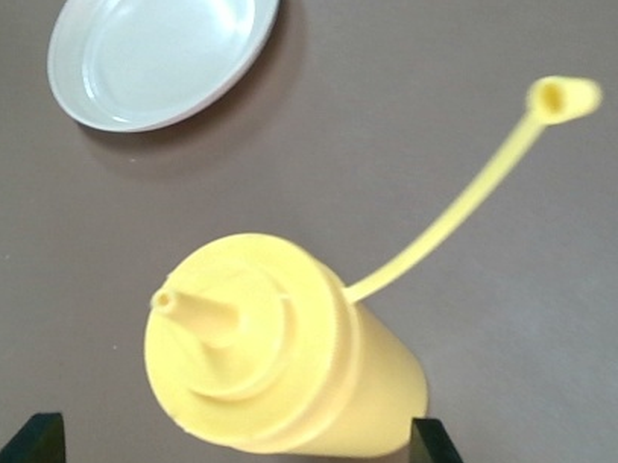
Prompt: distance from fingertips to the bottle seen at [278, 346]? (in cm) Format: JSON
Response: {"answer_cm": 3.0}

